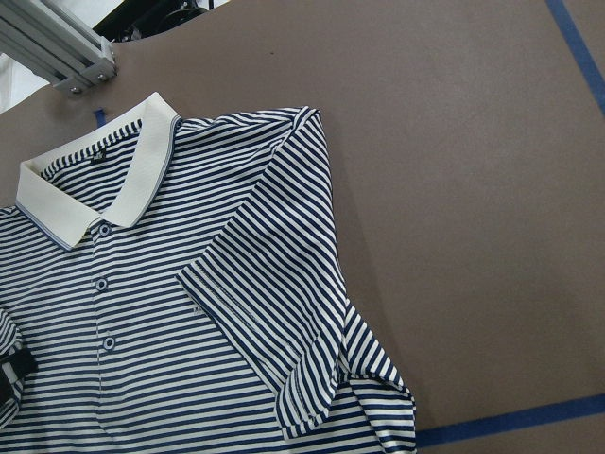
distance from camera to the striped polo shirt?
Around 0.359 meters
